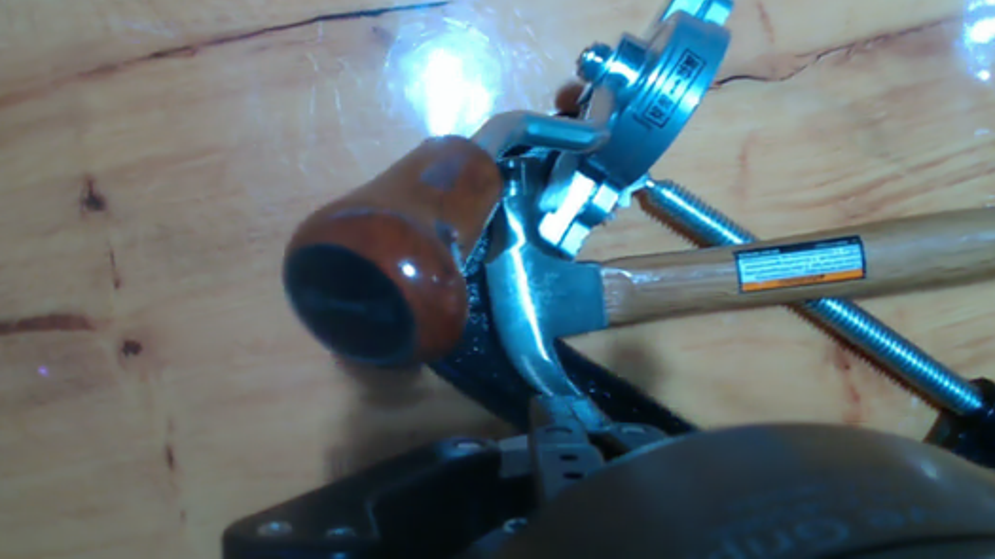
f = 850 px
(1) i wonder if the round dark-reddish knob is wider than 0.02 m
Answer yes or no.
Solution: yes
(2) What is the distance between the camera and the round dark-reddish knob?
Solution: 0.186 m
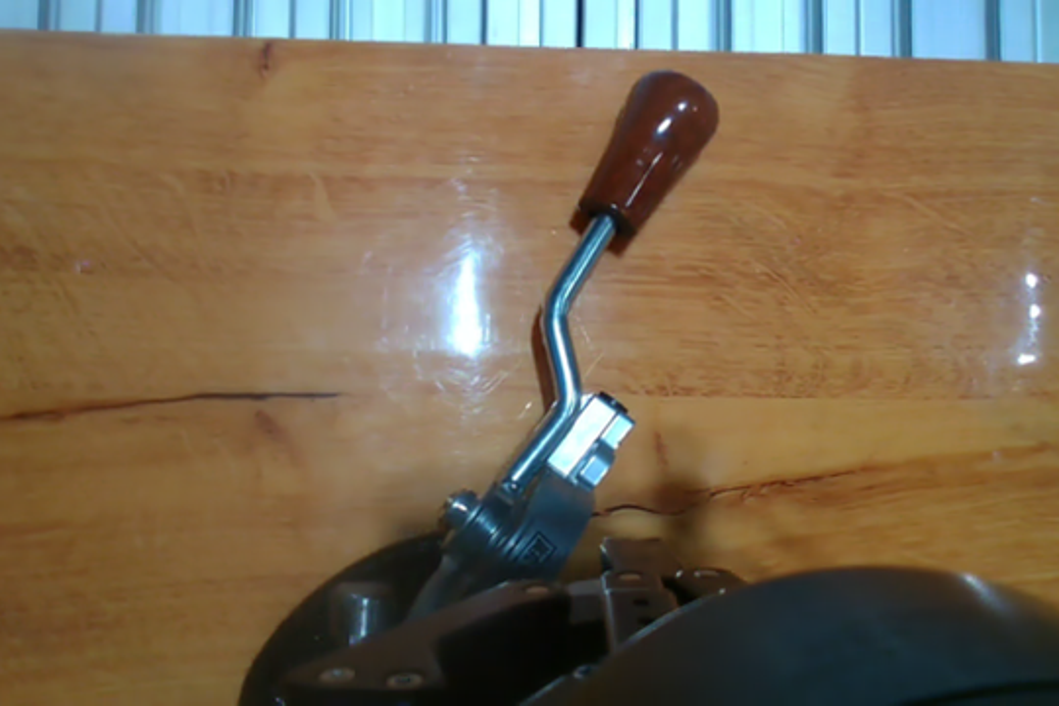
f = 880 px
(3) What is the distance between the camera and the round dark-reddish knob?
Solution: 0.381 m
